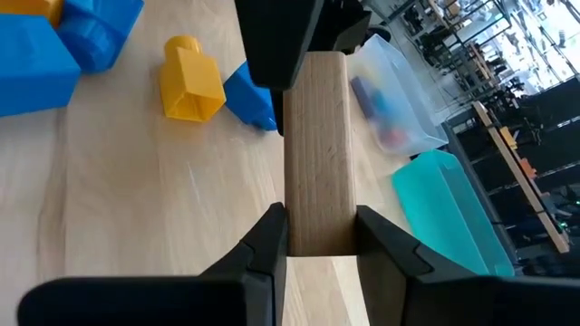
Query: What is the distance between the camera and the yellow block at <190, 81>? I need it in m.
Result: 0.188m
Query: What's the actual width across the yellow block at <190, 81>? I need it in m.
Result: 0.040m
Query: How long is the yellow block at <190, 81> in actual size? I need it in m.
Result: 0.059m
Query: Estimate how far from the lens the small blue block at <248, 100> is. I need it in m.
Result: 0.238m
